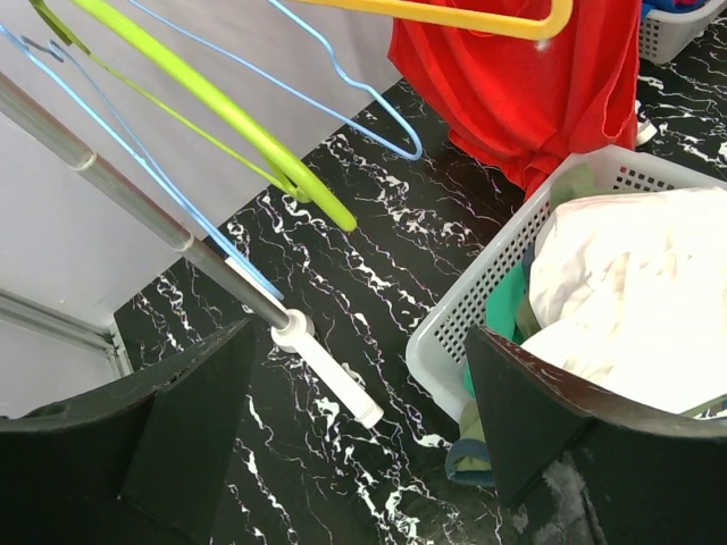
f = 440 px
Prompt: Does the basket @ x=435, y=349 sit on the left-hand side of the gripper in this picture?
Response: no

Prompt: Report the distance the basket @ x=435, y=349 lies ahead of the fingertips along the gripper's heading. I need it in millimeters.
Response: ~175 mm

